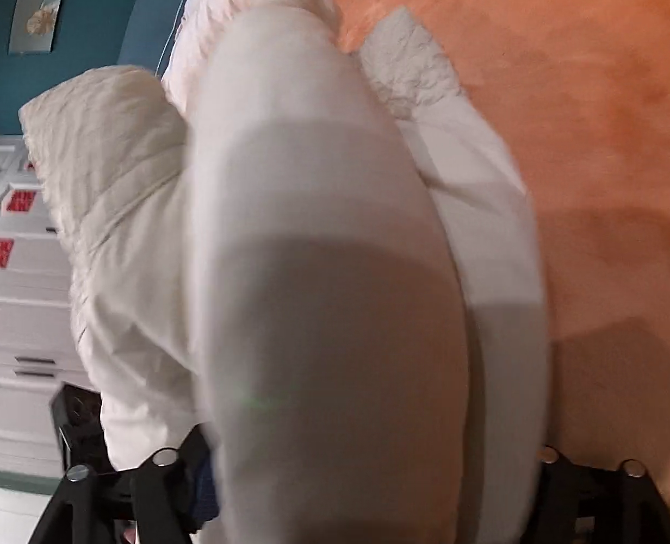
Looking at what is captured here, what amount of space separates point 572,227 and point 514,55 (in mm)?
67

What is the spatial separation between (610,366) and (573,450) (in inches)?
1.04

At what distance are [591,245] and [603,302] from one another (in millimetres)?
16

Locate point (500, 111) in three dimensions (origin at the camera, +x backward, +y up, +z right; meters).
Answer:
(-0.096, 0.057, 0.055)

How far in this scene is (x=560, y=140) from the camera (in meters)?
0.076

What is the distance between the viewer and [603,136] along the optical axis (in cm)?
6.3

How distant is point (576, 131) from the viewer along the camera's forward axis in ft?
0.233

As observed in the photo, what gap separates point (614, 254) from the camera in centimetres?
6.6

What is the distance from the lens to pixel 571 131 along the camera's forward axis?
7.3cm

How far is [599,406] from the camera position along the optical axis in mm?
64

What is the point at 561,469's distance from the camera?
0.060 m

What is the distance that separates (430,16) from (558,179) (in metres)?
0.116

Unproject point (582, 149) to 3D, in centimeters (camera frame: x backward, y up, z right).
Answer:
(-7.0, 3.6, 6.8)

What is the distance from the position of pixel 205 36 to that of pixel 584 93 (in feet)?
2.949

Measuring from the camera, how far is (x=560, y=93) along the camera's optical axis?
7.4cm

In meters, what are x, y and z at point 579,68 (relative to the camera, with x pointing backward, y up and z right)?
(-0.067, 0.065, 0.073)

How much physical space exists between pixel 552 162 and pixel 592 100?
0.025 metres

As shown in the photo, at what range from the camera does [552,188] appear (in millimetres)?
82
